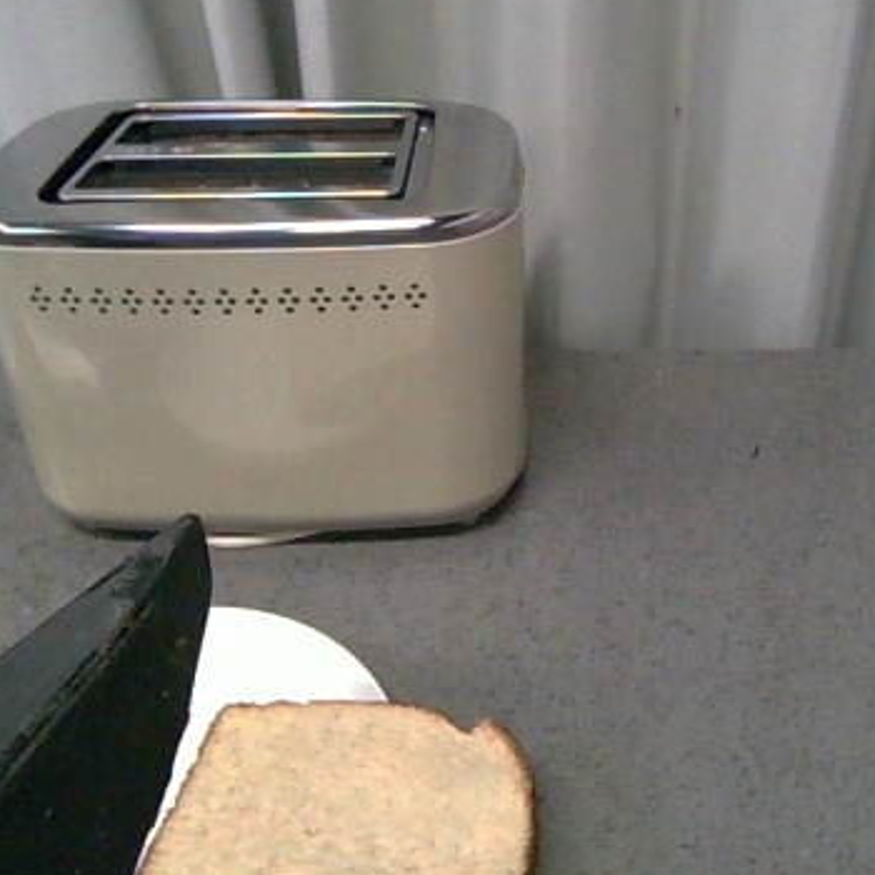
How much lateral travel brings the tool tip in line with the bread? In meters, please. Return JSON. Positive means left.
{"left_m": 0.067}
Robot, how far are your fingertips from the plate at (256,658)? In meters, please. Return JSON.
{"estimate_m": 0.376}
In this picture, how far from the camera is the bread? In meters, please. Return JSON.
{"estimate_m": 0.351}
